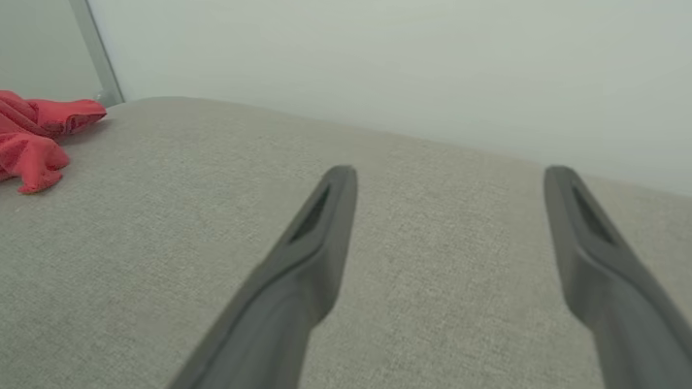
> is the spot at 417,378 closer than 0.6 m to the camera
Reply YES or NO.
YES
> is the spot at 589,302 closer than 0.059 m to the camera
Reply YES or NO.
NO
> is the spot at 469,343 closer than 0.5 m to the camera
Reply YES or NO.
YES
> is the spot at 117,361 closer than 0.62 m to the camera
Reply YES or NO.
YES
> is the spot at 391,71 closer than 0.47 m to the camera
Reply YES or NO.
NO
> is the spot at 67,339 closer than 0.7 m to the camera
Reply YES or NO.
YES
